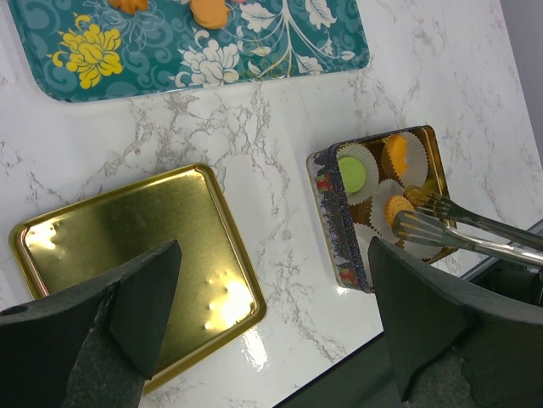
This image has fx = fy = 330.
Direction to move the gripper sideways, away from the green cookie located at (351, 169): left.
Measured against the green cookie located at (351, 169), the orange cookie located at (209, 13) falls to the left in the image.
The answer for where the green cookie located at (351, 169) is vertically in the image relative to the orange cookie located at (209, 13) is down.
